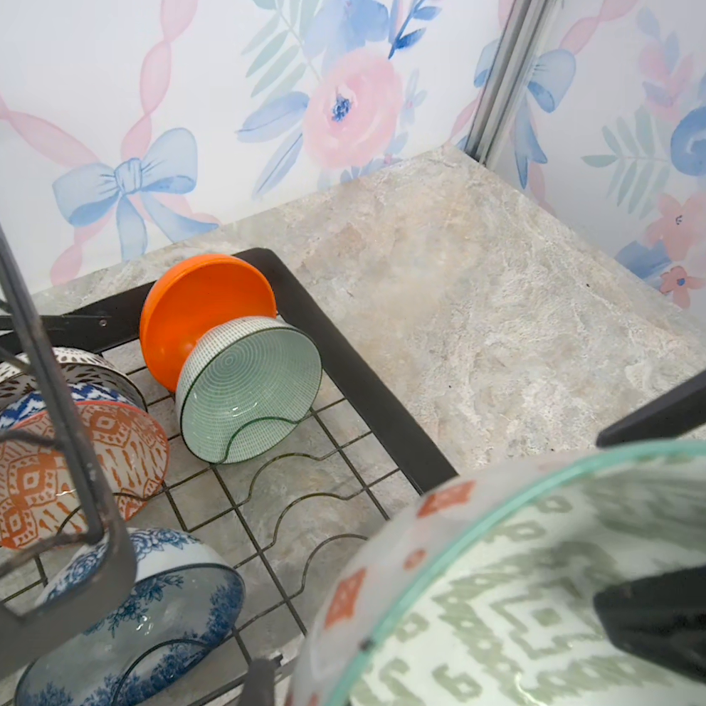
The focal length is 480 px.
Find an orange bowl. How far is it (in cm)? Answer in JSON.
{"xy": [212, 290], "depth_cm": 36.2}
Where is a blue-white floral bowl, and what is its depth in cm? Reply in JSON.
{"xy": [179, 610], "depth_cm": 30.0}
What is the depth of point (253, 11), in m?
0.422
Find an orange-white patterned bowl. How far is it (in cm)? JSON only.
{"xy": [18, 490], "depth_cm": 31.5}
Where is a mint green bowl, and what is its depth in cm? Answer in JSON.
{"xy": [250, 373], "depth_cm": 35.7}
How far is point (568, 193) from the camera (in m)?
0.636
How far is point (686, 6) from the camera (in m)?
0.470
